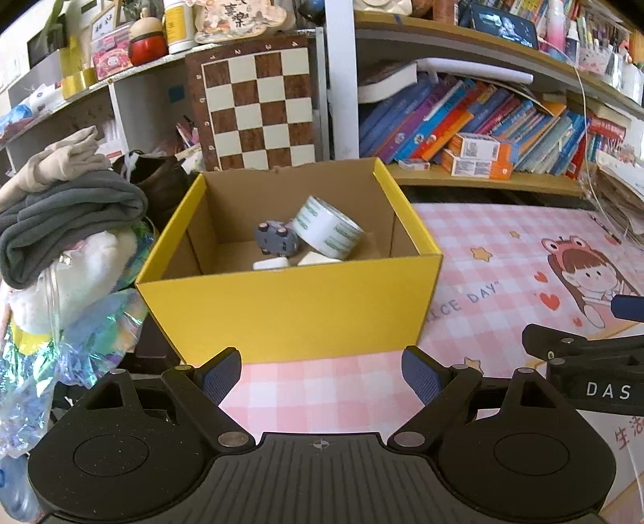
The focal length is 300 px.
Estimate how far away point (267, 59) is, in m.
0.273
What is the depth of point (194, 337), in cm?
24.3
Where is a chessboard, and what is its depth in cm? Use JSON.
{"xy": [258, 109], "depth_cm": 31.4}
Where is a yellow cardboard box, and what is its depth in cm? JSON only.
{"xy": [290, 310], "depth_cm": 23.2}
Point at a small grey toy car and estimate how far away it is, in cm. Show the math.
Pixel: (276, 238)
Edge pixels: (254, 233), (301, 243)
Size in the image = √((301 - 254)² + (243 - 233)²) = 48 px
Physical size ≈ 6.6 cm
Depth = focal length · physical size / size in the image = 300 · 6.6 / 48 = 41.2 cm
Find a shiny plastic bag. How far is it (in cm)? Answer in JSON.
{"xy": [81, 343], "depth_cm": 21.7}
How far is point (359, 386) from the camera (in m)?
0.262
